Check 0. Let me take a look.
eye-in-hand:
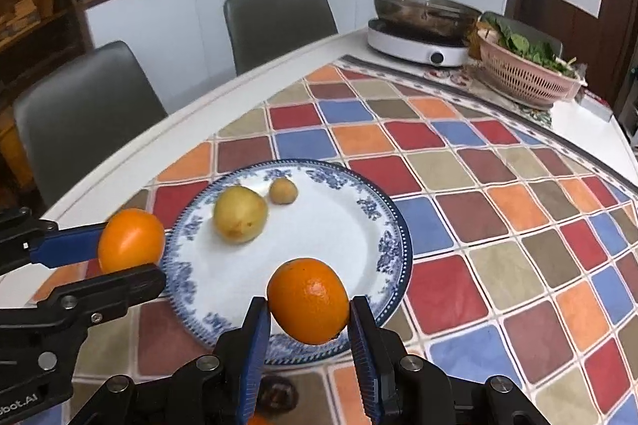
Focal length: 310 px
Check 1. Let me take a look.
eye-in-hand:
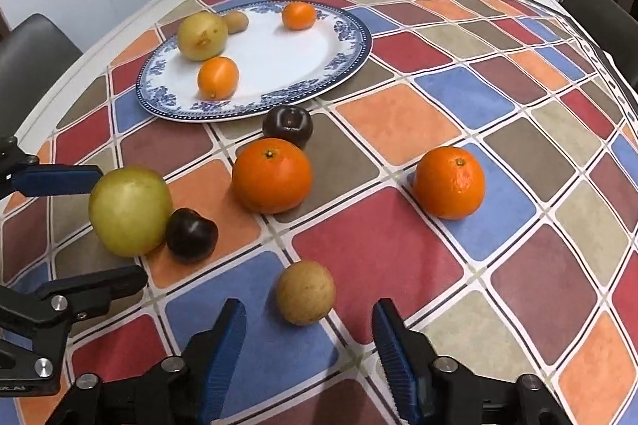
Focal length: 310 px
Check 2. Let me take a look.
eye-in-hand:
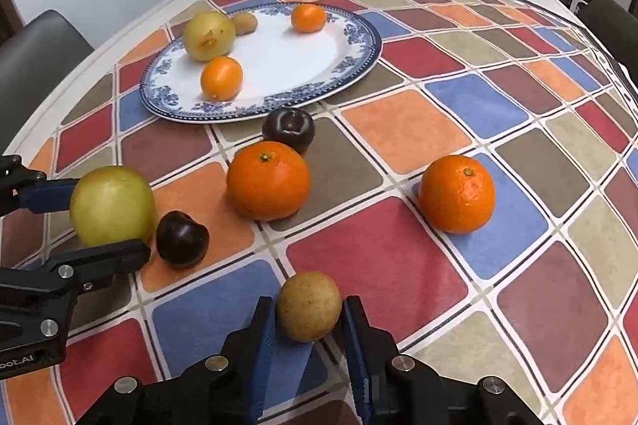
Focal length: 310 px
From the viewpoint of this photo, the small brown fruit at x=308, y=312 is 10.8 cm away.
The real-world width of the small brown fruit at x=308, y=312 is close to 2.5 cm.
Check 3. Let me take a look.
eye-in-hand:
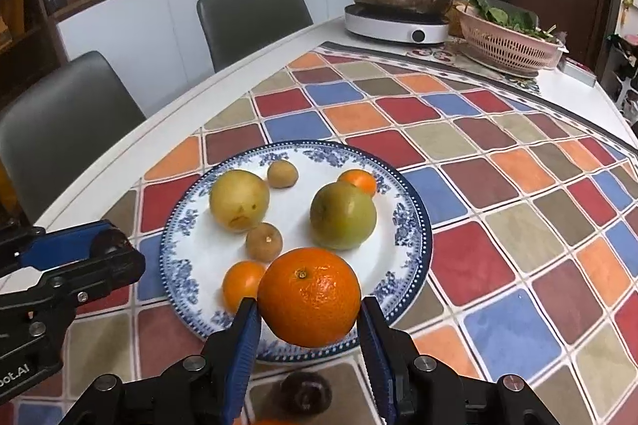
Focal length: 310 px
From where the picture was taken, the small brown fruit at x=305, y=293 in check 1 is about 12.3 cm away.
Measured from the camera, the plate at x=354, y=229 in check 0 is 28.0 cm away.
